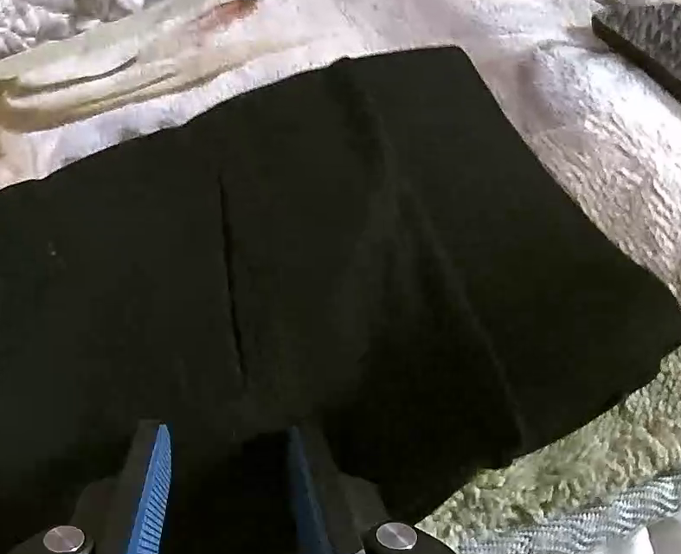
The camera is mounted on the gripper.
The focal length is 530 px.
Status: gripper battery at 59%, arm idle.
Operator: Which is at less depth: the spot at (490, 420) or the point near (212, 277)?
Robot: The spot at (490, 420).
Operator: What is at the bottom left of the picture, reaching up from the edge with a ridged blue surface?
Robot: It is one of the gripper's fingers.
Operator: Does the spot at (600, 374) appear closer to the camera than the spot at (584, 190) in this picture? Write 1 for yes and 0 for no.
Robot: 1
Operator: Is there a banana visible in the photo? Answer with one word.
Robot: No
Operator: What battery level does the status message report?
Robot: 59%
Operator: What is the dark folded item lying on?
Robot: It is lying on a pale, fuzzy blanket or fabric.
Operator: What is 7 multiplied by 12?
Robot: 84
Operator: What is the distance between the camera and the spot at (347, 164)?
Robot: 0.167 m.
